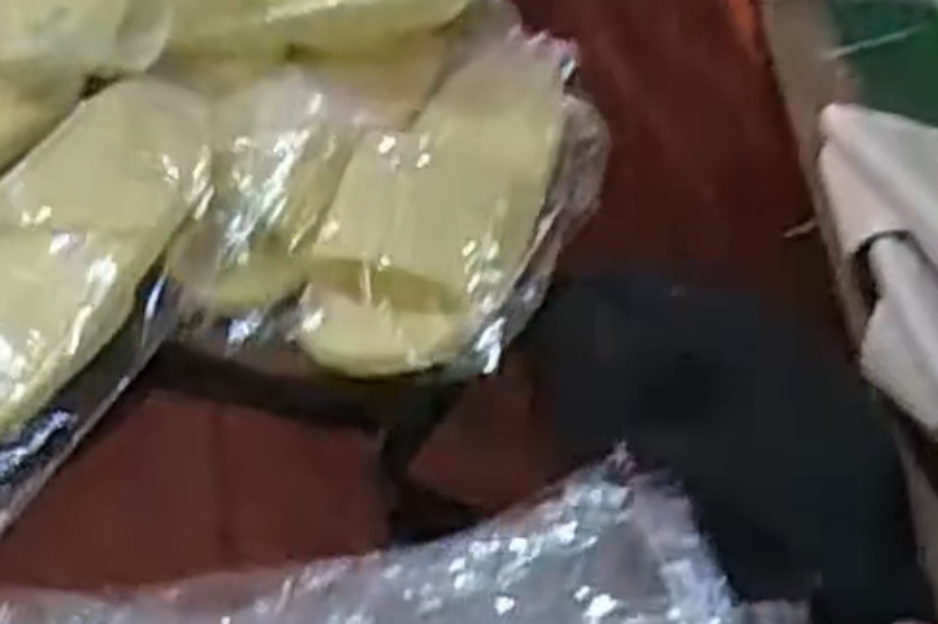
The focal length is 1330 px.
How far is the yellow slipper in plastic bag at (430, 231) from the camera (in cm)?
76.0
